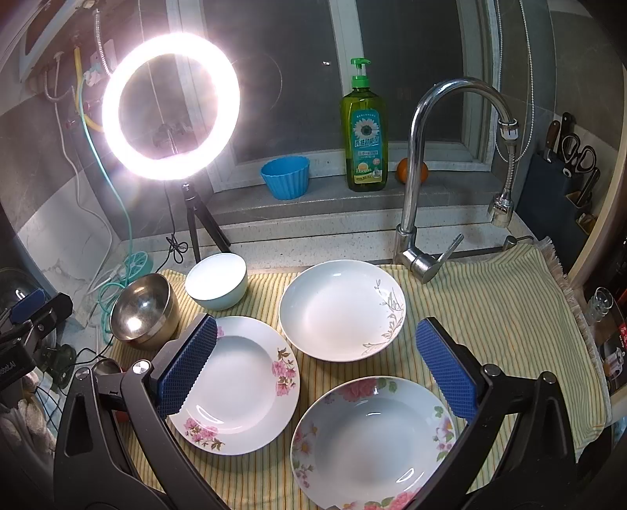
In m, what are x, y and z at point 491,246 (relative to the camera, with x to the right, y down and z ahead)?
(0.398, -0.003, 0.440)

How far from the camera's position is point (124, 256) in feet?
1.961

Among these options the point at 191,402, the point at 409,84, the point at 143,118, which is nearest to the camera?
the point at 191,402

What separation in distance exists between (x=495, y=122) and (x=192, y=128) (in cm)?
70.5

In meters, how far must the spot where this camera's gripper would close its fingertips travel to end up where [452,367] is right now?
0.077

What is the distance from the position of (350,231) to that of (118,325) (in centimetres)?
51.3

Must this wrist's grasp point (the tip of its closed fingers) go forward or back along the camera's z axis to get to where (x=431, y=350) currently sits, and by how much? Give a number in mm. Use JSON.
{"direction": "back", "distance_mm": 40}

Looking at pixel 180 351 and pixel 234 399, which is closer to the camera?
pixel 180 351

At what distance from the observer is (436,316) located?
318 millimetres

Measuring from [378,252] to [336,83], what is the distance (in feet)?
1.290

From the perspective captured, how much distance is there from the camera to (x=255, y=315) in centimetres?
36.6

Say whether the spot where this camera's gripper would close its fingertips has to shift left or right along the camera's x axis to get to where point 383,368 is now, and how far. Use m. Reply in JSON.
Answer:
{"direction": "right", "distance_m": 0.087}

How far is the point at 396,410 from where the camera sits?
22.3cm

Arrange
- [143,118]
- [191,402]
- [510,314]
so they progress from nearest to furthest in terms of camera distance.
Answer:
[191,402] < [510,314] < [143,118]

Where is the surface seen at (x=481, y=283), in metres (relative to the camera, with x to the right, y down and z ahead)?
(0.283, 0.061, 0.340)

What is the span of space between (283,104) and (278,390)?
1.836ft

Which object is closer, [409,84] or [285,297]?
[285,297]

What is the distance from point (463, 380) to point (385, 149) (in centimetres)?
46.0

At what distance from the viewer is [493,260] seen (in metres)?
0.364

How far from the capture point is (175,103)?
378mm

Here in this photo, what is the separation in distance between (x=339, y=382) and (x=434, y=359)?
0.221 metres

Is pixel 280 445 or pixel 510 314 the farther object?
pixel 510 314

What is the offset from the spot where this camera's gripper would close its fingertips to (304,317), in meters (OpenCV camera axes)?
(-0.018, 0.066, 0.223)

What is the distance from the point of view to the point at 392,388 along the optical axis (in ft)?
0.768

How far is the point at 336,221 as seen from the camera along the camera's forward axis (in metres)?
0.526

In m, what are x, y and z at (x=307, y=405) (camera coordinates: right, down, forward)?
(-0.010, 0.193, 0.252)

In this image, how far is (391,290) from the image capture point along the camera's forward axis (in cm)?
34.7
